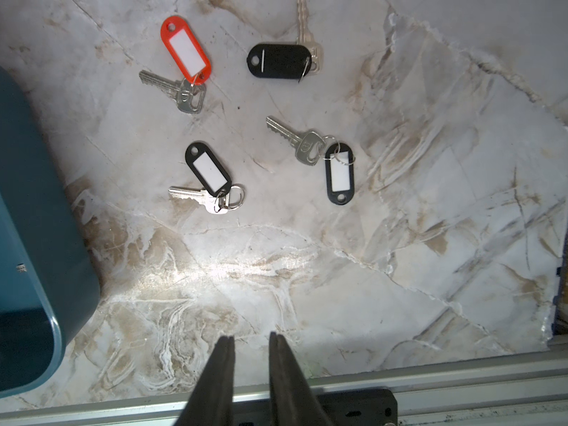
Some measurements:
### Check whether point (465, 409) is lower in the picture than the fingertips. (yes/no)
Yes.

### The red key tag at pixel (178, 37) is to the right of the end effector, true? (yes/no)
No

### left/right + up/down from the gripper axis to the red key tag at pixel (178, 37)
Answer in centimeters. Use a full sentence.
Aligning the claw with the red key tag at pixel (178, 37) in the gripper's own frame takes 5.9 cm to the left and 11.7 cm up.

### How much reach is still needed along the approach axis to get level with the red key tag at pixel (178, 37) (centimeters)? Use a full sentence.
The fingertips would draw even with the red key tag at pixel (178, 37) after a forward move of 15.4 cm.

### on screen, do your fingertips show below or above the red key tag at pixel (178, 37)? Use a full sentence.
The fingertips appear below the red key tag at pixel (178, 37) in the 2D image.

